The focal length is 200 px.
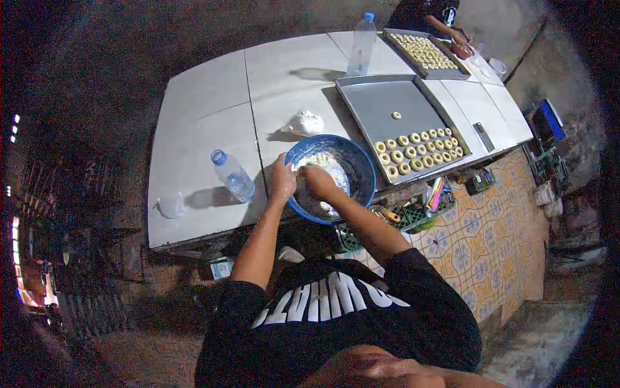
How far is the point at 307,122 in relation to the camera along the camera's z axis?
595mm

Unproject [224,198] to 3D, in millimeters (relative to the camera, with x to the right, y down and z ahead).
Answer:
(-259, 10, 564)

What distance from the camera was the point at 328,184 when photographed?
1.669 feet

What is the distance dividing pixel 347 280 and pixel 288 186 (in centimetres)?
25.9

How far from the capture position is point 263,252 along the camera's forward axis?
1.420 ft

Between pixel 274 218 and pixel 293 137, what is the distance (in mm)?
288

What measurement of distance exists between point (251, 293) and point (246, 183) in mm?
309

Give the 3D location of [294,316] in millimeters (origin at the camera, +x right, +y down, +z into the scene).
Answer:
(-24, 190, 271)

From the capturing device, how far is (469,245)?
1387mm

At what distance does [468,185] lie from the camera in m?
1.508

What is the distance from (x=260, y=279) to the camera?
1.333ft

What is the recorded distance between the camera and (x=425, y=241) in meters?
1.432

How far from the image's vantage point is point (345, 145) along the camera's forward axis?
1.964 ft

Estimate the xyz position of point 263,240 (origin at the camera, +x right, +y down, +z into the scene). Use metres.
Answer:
(-0.108, 0.103, 0.444)

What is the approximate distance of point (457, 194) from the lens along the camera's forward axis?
5.108 ft
